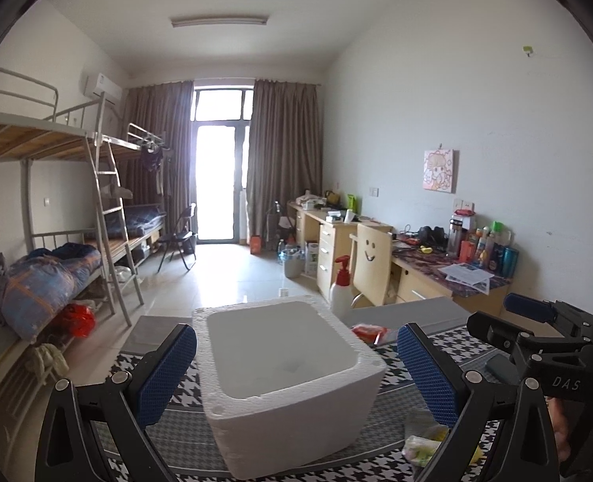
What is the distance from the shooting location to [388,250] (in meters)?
1.148

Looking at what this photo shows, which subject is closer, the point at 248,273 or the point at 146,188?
the point at 248,273

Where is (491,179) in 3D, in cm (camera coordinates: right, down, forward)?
(111.1, -37.1, 102.7)

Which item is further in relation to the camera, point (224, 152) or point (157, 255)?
point (224, 152)

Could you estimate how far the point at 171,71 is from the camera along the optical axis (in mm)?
2870

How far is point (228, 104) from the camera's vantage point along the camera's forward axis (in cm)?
343.3

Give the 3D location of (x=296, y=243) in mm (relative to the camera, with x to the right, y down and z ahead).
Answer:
(0, 36, 3127)

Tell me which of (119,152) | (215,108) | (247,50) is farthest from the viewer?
(215,108)

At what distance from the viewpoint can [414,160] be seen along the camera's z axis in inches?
67.80

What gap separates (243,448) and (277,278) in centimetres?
254.6

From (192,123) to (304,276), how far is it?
114.54 inches

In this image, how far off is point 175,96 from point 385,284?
391.7cm

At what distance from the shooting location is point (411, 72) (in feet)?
5.048

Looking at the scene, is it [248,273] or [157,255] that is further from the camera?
[157,255]

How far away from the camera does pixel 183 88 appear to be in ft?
9.881

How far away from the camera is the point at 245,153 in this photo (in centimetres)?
367.1

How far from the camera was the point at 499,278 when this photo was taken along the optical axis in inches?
33.96

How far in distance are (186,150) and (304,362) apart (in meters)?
3.728

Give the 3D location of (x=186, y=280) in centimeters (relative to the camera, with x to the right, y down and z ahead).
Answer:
(-120.9, 41.9, 246.3)

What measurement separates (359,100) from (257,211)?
220.6 cm

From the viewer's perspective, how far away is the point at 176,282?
7.798 feet

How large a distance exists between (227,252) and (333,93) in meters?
2.907

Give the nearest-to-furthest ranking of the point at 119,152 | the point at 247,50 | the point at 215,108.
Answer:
the point at 119,152
the point at 247,50
the point at 215,108
